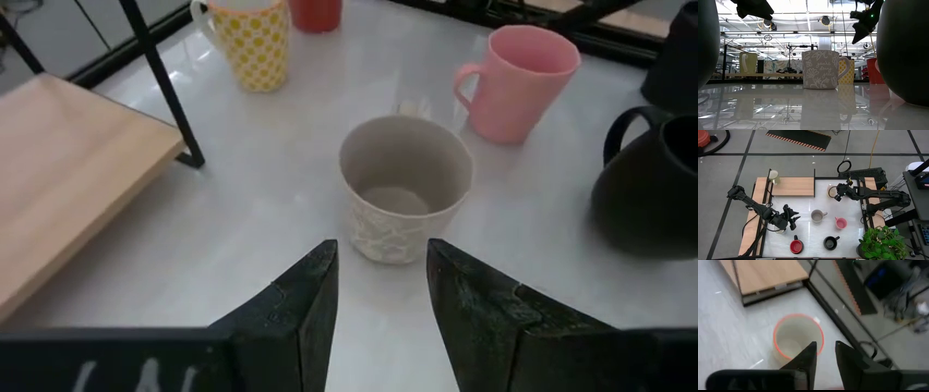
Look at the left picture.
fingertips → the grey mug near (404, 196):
24 cm
